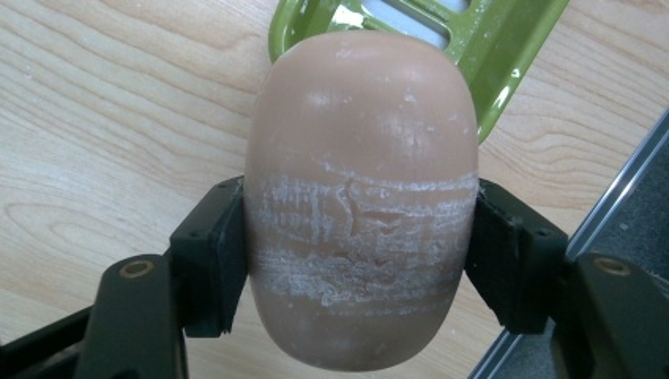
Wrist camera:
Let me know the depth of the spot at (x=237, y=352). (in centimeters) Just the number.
20.3
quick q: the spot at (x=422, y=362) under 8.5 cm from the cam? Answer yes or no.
no
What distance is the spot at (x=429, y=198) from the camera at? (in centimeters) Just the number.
7.3
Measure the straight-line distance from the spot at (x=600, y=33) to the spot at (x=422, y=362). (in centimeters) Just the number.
20.0
